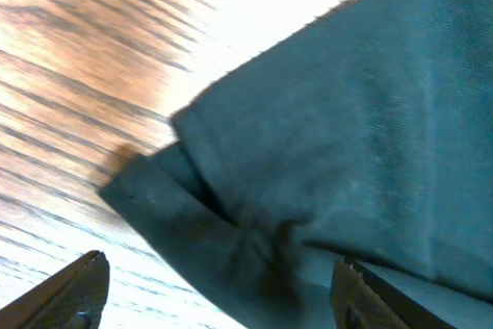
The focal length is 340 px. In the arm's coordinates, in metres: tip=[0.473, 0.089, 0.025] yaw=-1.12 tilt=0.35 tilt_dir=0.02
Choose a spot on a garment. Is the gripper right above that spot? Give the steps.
Garment: at (363, 150)
Going straight down, the gripper lands at: (208, 233)
Gap right in the picture ≈ 0.060 m
Gap up in the picture ≈ 0.029 m
Picture right, in the arm's axes = (cos(yaw), sin(yaw)) = (cos(-1.12), sin(-1.12)) = (0.436, -0.900)
Picture up, in the arm's axes = (-sin(yaw), cos(yaw)) = (0.900, 0.436)
Move = gap right × picture right + gap up × picture up = 0.060 × (0.436, -0.900) + 0.029 × (0.900, 0.436) = (0.052, -0.041) m
New position = tip + move = (0.473, 0.089) + (0.052, -0.041) = (0.525, 0.048) m
Distance to move = √(0.052² + (-0.041)²) = 0.066 m
Lined up (within 0.02 m)? 0.066 ≥ 0.02, so no
